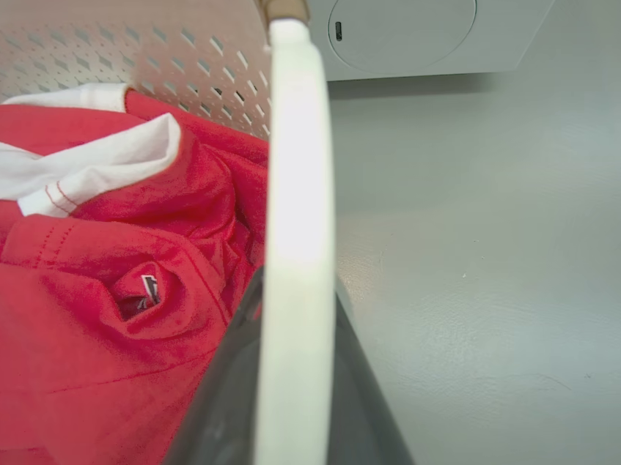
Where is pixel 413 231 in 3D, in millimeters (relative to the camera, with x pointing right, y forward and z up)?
(93, 330, 1)

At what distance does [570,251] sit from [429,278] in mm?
116

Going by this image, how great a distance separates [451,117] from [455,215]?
0.104 metres

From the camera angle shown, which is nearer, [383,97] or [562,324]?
[562,324]

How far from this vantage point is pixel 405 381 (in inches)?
11.02

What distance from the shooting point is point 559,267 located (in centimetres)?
29.7

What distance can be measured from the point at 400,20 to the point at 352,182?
135mm

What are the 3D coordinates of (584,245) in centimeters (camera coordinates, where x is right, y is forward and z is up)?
(22.6, 30.0, -1.1)

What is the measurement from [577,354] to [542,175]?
0.157 m

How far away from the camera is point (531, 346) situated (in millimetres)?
277

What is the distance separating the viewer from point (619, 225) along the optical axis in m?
0.299

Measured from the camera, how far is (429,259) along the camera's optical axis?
0.318 meters

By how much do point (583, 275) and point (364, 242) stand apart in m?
0.179

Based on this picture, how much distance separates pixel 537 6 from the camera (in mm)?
289

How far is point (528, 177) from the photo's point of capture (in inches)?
13.05

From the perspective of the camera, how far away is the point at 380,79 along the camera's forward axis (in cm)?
39.8

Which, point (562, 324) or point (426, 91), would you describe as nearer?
point (562, 324)

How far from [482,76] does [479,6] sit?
3.81 inches

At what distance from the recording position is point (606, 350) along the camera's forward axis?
10.34 inches

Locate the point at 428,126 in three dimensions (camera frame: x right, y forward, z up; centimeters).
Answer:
(11.5, 36.9, 10.4)
